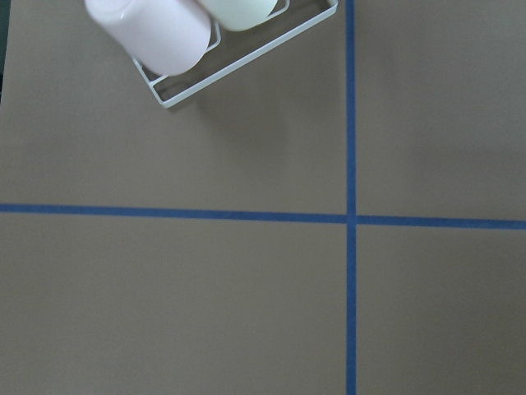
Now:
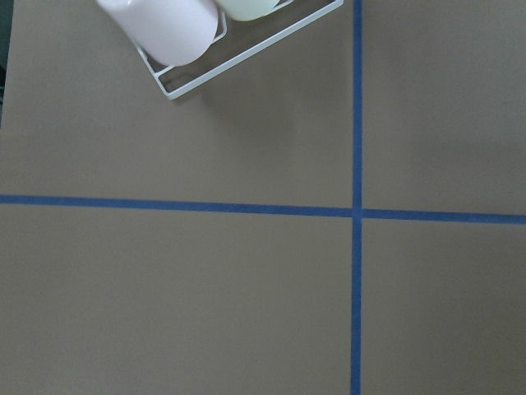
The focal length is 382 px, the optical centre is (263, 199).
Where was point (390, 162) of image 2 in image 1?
[384, 169]
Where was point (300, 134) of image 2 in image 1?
[294, 142]
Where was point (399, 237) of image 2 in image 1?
[392, 243]
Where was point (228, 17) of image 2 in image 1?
[221, 27]
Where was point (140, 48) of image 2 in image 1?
[134, 58]
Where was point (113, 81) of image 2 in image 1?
[108, 90]
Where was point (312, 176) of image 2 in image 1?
[307, 183]
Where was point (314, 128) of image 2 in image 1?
[308, 136]
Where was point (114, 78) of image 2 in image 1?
[110, 87]
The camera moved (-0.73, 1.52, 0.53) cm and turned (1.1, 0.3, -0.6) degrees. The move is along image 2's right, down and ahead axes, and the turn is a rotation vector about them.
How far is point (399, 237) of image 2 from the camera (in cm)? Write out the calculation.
Match in image 1: (392, 243)
Lens distortion: small
With the camera's turn undone = (392, 243) rotated by (-1.1, -0.3, 0.6) degrees = (390, 252)
Parallax in y = 252 - 237 = 15 px
Pixels from centre = 252 - 199 = 53 px
Depth = (focal length * move down - pixels from centre * move ahead) / parallax = (382 * 1.52 - 53 * 0.53) / 15 = (580.64 - 28.09) / 15 = 552.55 / 15 = 36.8 cm
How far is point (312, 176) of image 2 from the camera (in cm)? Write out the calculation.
Match in image 1: (307, 183)
Lens distortion: small
With the camera's turn undone = (307, 183) rotated by (-1.1, -0.3, 0.6) degrees = (305, 191)
Parallax in y = 191 - 176 = 15 px
Pixels from centre = 191 - 199 = -8 px
Depth = (focal length * move down - pixels from centre * move ahead) / parallax = (382 * 1.52 - (-8) * 0.53) / 15 = (580.64 - (-4.24)) / 15 = 584.88 / 15 = 39.0 cm
